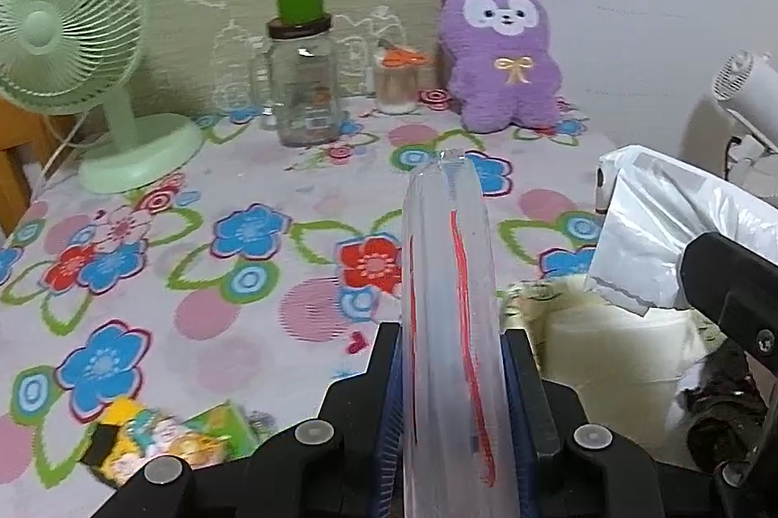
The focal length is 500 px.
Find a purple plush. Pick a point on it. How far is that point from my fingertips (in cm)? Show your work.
Where the fingertips would meet: at (446, 341), depth ≈ 13.1 cm
Purple plush: at (493, 27), depth ≈ 55.1 cm
Ahead = object depth − fingertip depth = 55.1 − 13.1 = 42.0 cm
Right of the fingertips ≈ 5.4 cm
Down from the fingertips ≈ -24.8 cm
Distance = √(ahead² + right² + down²) = √(42.0² + 5.4² + (-24.8)²) = 49.1 cm
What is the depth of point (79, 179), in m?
0.49
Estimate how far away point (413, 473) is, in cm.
8.5
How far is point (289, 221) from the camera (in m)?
0.43
